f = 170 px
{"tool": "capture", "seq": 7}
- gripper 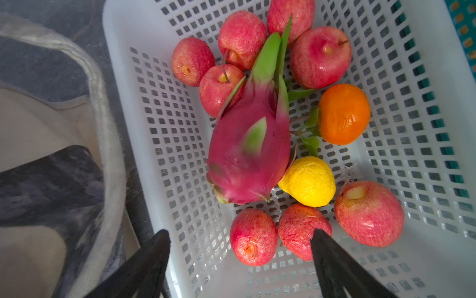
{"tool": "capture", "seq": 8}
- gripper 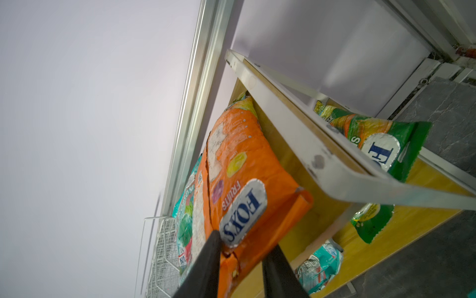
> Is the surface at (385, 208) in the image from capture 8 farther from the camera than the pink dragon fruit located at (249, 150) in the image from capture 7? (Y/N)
Y
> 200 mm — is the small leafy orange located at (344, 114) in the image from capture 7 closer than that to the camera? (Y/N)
Y
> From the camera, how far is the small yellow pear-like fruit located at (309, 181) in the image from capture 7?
approximately 175 mm
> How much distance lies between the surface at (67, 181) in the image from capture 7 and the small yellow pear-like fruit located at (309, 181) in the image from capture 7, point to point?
approximately 247 mm
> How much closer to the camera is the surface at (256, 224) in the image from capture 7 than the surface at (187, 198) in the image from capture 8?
44 mm
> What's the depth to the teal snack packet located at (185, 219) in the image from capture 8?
approximately 230 mm
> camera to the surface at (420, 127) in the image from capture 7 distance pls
approximately 143 mm
